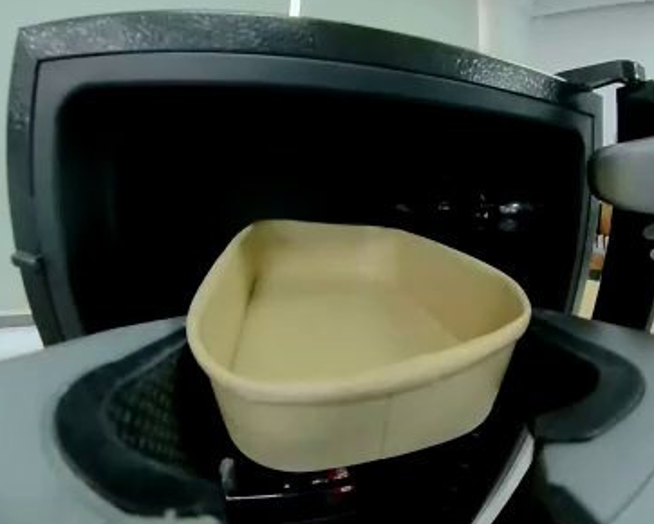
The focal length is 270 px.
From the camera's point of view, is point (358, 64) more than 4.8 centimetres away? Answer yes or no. yes
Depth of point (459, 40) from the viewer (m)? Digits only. 1.412
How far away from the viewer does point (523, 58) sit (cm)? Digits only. 168.9
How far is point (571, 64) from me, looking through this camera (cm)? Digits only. 161.4
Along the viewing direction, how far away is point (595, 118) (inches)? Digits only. 5.1
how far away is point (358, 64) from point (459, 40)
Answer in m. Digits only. 2.212
